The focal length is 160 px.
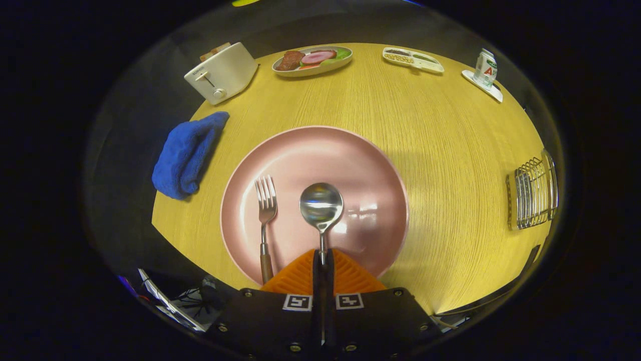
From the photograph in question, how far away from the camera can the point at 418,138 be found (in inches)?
7.33

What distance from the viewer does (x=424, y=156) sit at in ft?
0.579

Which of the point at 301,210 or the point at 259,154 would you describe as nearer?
the point at 301,210

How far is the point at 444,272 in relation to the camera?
125 millimetres

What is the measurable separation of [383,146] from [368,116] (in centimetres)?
6.5

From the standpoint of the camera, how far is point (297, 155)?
0.200m

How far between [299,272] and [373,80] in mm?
355

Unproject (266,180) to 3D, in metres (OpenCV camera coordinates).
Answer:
(-0.074, -0.010, 0.199)

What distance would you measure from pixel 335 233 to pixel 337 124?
0.168m

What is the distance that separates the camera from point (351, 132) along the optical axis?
165mm

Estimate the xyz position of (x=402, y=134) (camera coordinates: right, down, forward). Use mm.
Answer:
(105, -82, 193)

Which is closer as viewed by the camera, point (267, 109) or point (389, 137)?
point (389, 137)

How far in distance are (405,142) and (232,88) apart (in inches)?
16.14

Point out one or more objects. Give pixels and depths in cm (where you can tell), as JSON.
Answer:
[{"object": "fork", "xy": [265, 210], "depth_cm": 18.5}, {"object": "spoon", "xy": [321, 204], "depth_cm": 16.0}, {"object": "wire cutlery holder", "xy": [533, 193]}, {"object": "small carton", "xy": [485, 67]}, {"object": "small divided tray", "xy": [413, 59]}, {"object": "blue cloth", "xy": [188, 155], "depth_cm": 20.0}]

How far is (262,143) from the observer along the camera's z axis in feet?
0.620

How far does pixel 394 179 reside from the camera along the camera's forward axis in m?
0.146

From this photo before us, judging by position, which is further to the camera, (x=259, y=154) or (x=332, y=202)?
(x=259, y=154)

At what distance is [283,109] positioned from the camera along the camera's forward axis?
25.6 centimetres
